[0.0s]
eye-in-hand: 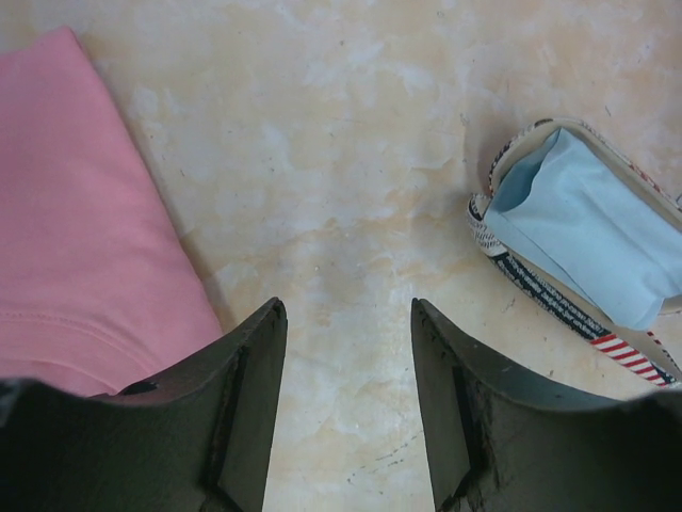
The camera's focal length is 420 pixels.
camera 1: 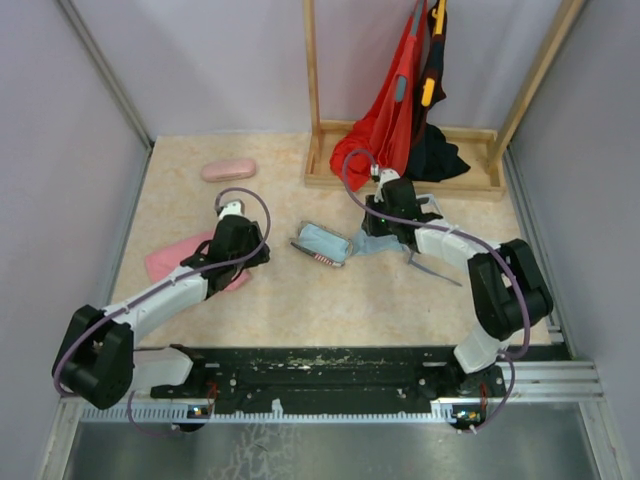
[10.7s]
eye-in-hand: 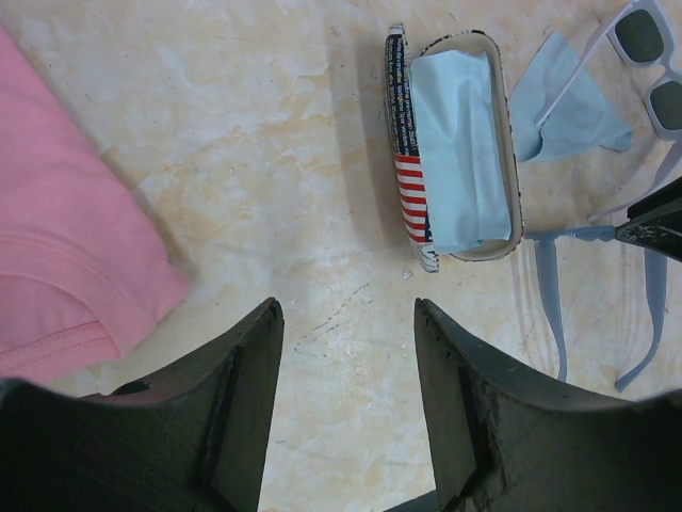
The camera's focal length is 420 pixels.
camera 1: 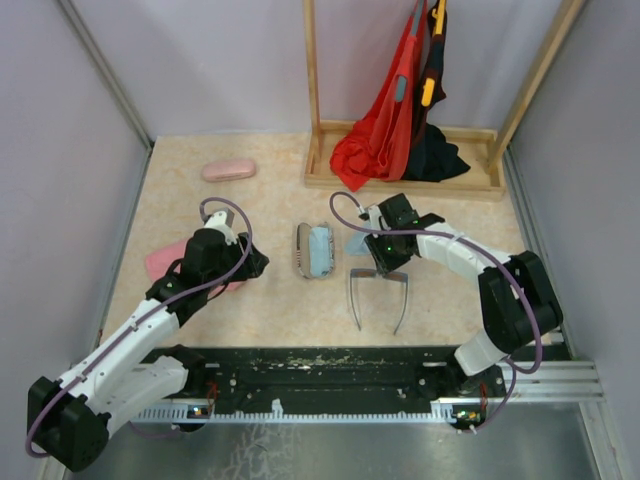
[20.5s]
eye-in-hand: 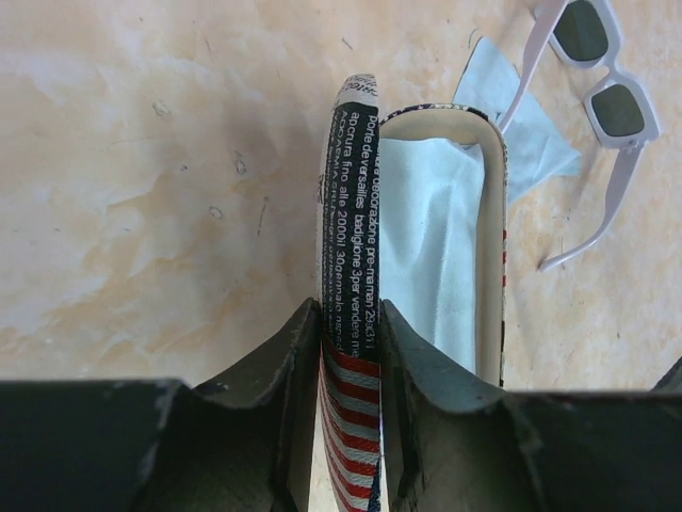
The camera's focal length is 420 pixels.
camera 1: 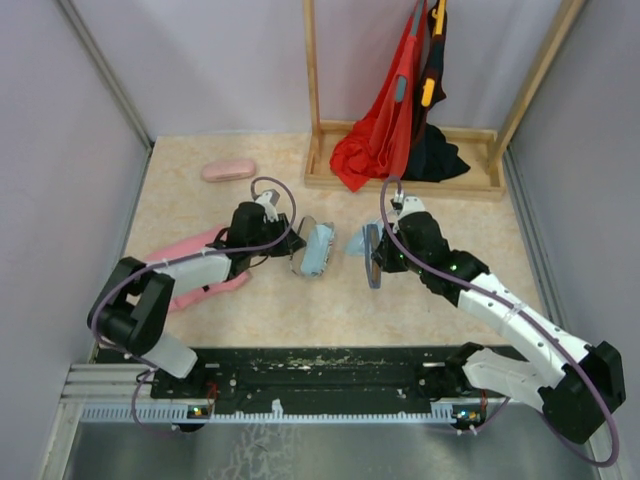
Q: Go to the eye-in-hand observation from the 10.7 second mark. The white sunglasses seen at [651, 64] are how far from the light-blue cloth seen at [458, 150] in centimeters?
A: The light-blue cloth seen at [458, 150] and the white sunglasses seen at [651, 64] sit about 25.0 centimeters from each other.
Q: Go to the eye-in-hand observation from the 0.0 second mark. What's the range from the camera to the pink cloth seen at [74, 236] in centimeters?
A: The pink cloth seen at [74, 236] sits 18.1 centimeters from the camera.
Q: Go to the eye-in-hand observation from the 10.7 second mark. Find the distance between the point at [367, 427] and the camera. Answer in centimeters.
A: In camera coordinates, the point at [367, 427] has a depth of 28.8 centimeters.
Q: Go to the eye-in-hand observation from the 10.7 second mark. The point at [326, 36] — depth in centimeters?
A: The point at [326, 36] is at a depth of 28.2 centimeters.
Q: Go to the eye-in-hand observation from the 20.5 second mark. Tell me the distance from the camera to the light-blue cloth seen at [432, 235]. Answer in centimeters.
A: In camera coordinates, the light-blue cloth seen at [432, 235] has a depth of 17.3 centimeters.
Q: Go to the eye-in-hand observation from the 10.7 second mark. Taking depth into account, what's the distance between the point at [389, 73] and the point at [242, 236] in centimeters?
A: Straight-line distance, the point at [389, 73] to the point at [242, 236]: 13.2 centimeters.
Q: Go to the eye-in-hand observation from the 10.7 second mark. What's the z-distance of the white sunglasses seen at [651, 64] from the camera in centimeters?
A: The white sunglasses seen at [651, 64] lie at roughly 39.1 centimeters from the camera.
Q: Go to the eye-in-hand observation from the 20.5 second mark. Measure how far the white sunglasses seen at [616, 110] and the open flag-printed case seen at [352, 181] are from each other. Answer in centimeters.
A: Taking depth into account, the white sunglasses seen at [616, 110] and the open flag-printed case seen at [352, 181] are 32.6 centimeters apart.
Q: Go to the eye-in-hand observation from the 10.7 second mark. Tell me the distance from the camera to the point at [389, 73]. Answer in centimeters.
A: In camera coordinates, the point at [389, 73] has a depth of 24.8 centimeters.
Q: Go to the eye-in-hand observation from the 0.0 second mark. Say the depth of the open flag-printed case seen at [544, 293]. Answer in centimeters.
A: The depth of the open flag-printed case seen at [544, 293] is 19.9 centimeters.
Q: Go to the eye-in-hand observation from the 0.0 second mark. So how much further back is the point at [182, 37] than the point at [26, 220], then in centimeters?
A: The point at [182, 37] sits deeper in the scene than the point at [26, 220], by 3.1 centimeters.
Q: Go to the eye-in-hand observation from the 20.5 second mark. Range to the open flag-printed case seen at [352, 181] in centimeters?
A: The image puts the open flag-printed case seen at [352, 181] at a depth of 11.8 centimeters.
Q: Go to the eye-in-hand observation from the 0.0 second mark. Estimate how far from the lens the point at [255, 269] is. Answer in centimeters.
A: Seen from the camera, the point at [255, 269] lies at a depth of 21.7 centimeters.
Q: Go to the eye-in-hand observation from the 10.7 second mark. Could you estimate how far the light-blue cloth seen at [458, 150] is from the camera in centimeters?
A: The camera sees the light-blue cloth seen at [458, 150] at a depth of 30.1 centimeters.
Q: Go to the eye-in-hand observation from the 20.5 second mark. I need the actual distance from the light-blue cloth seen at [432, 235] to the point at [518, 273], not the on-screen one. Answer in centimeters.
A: The distance from the light-blue cloth seen at [432, 235] to the point at [518, 273] is 16.2 centimeters.
